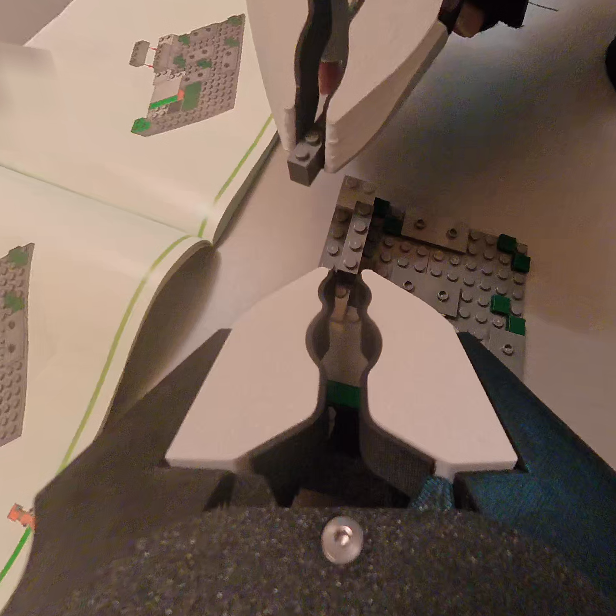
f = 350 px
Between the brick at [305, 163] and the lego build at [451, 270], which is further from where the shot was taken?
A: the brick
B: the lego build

B

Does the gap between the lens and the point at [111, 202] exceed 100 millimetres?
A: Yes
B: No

A

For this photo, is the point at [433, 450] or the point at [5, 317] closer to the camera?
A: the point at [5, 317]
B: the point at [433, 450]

B

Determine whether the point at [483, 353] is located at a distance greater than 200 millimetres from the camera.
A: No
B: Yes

A

